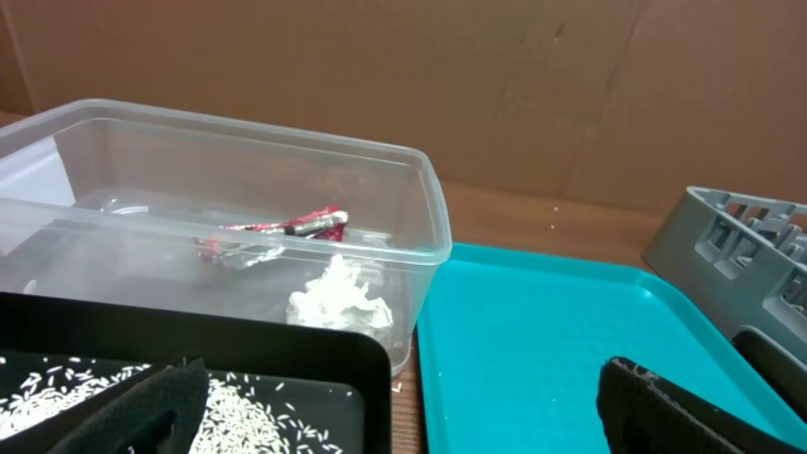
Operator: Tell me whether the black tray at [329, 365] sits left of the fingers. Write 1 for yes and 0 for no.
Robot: 1
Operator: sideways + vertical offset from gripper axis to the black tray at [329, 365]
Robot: Left by 5.0 cm / down by 13.1 cm.
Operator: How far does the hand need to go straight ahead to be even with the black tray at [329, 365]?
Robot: 13.5 cm.
